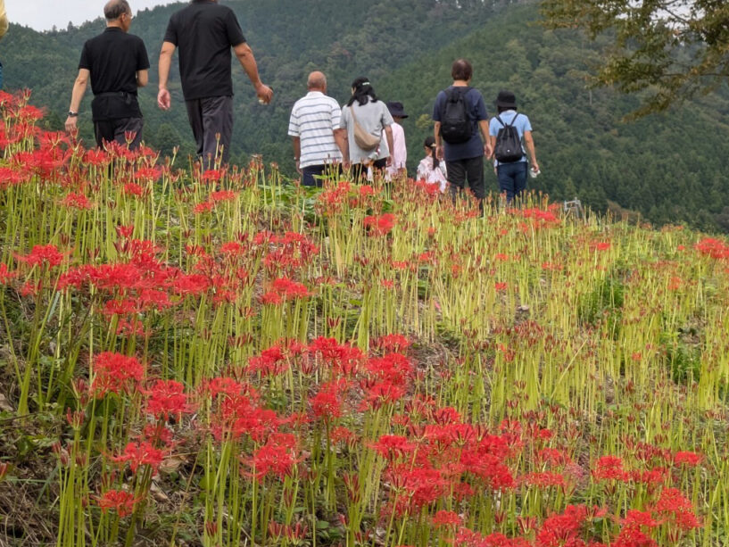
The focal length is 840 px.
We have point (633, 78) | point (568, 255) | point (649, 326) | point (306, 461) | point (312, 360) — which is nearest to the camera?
point (306, 461)

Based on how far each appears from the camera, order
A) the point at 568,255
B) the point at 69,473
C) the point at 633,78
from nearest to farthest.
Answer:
the point at 69,473 < the point at 568,255 < the point at 633,78

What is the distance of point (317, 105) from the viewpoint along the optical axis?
30.8 feet

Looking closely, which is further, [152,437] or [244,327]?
[244,327]

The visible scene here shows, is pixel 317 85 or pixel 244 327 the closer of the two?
pixel 244 327

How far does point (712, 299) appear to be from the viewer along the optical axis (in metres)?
8.60

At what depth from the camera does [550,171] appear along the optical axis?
56.4m

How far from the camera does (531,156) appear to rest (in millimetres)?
11432

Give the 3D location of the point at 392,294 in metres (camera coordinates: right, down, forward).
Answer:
(0.18, 0.14, 5.56)

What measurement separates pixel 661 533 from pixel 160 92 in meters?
6.13

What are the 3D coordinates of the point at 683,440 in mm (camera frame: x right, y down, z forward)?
(1790, 939, 4776)

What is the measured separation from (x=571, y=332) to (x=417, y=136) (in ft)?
198

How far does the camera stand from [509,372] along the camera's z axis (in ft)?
16.4

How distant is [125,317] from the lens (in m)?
3.39

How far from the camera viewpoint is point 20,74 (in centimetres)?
5464

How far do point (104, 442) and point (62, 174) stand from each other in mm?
1951

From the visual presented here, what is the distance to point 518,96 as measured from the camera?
6997 centimetres

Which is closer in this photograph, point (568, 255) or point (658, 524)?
point (658, 524)

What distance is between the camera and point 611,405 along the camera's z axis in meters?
5.49

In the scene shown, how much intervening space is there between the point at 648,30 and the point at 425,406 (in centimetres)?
2082

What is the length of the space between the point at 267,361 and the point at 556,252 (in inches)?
228

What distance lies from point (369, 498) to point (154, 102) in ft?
186

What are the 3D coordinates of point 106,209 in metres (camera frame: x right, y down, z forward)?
(-1.46, -0.36, 4.66)
